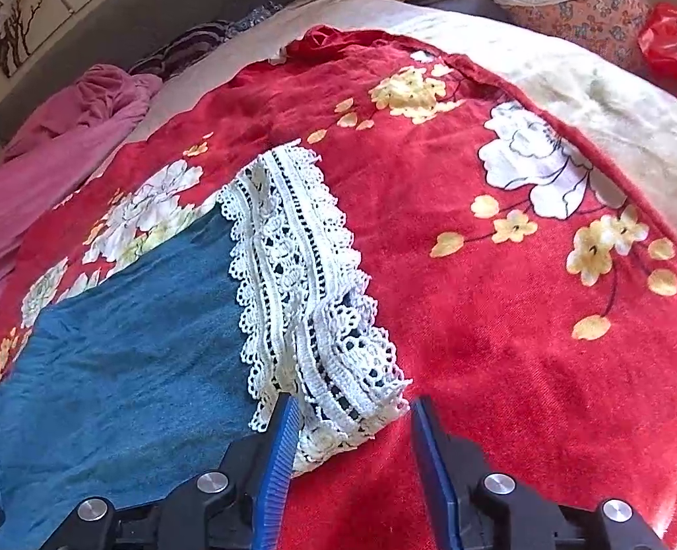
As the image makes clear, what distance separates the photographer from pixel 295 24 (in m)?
1.006

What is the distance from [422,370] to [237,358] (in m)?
0.092

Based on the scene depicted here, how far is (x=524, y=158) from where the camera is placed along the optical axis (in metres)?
0.205

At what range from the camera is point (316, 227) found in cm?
20.6

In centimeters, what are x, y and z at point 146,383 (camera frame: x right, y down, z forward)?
(-11.2, 6.1, 21.1)

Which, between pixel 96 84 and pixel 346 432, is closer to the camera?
pixel 346 432

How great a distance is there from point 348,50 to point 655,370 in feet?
1.741

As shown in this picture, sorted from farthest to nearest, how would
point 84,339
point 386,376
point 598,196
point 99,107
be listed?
point 99,107 → point 84,339 → point 598,196 → point 386,376

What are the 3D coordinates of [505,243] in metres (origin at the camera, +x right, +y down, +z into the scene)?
(0.075, -0.015, 0.171)

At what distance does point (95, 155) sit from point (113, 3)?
1397 millimetres

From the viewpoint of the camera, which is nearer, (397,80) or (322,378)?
(322,378)

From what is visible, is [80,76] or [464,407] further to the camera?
[80,76]

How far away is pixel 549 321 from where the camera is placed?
14.2 centimetres

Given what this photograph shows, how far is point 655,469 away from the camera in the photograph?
0.272 ft

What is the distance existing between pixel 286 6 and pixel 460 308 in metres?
1.882

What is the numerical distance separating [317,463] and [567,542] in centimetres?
9.4

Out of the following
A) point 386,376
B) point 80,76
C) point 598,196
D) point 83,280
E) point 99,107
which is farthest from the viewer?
point 80,76

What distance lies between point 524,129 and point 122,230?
0.401m

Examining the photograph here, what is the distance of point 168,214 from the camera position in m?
0.376

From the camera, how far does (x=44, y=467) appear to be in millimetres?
207

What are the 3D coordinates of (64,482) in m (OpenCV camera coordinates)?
(-0.178, 0.128, 0.190)

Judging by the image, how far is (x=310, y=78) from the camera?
461 mm

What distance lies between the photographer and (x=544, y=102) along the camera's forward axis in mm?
252
